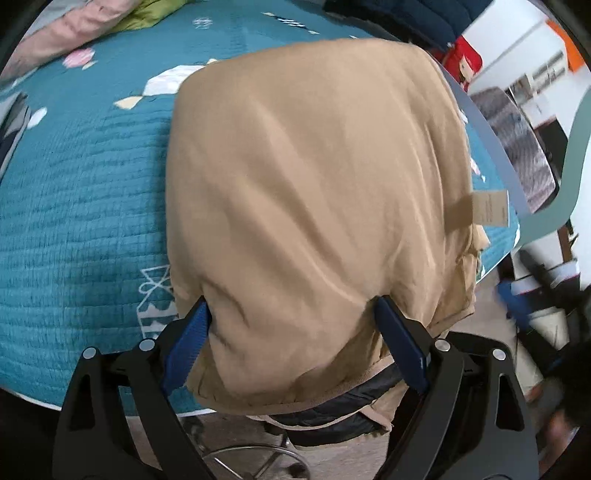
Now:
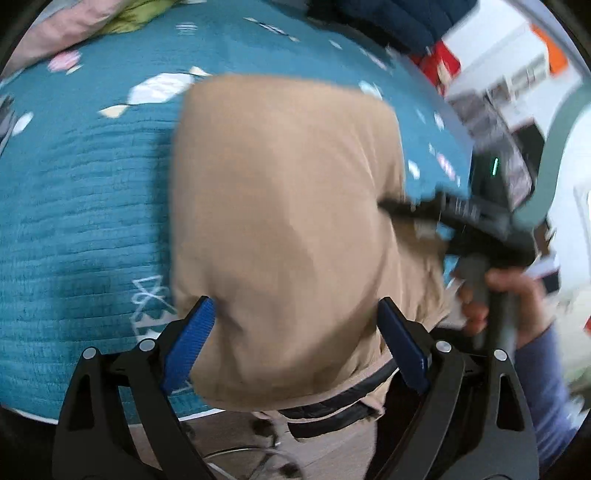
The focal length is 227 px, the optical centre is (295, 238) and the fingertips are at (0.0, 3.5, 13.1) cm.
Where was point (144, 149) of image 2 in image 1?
[157, 137]
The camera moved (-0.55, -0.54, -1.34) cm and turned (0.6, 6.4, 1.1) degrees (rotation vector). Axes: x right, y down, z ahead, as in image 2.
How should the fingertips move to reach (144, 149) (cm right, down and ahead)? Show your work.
Match in image 1: (157, 137)
Lens distortion: too large to triangulate
Estimated depth ~ 17.4 cm
Right of the camera ~ -15.0 cm
Down from the camera ~ -8.8 cm
From the fingertips = (right, down, depth) - fingertips = (-15.0, -8.8, 17.4) - (0.0, 3.5, 13.1) = (-15.0, -12.3, 4.3) cm
If I closed now, would that point be between the fingertips? no
